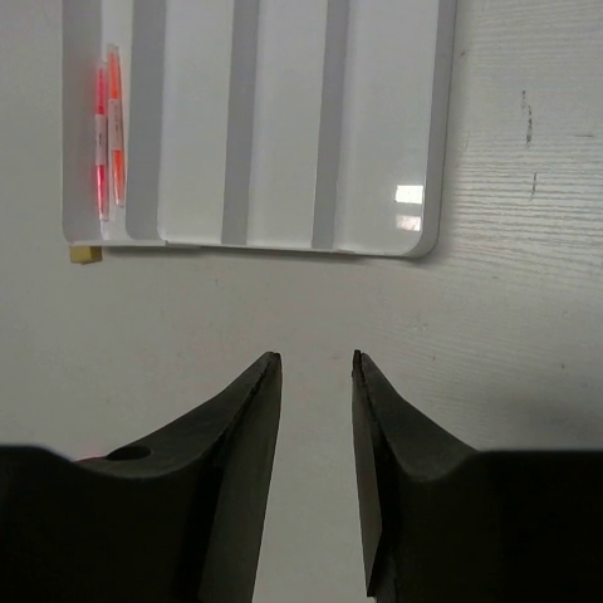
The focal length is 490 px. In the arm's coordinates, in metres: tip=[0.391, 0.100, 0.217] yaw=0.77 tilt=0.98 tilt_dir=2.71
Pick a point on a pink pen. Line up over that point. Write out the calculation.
Pink pen: at (101, 124)
Going straight down, the gripper lands at: (469, 334)
Error right in the picture ≈ -0.351 m
Error up in the picture ≈ 0.193 m
Picture right, in the arm's axes = (cos(yaw), sin(yaw)) = (cos(0.77), sin(0.77)) = (0.718, 0.696)
Picture up, in the arm's axes = (-sin(yaw), cos(yaw)) = (-0.696, 0.718)
Move = error right × picture right + error up × picture up = -0.351 × (0.718, 0.696) + 0.193 × (-0.696, 0.718) = (-0.386, -0.106) m
Target = tip + move = (0.391, 0.100) + (-0.386, -0.106) = (0.005, -0.006) m
Distance to move = √((-0.386)² + (-0.106)²) = 0.400 m
Lined up before the move (within 0.02 m)? 0.400 ≥ 0.02, so no
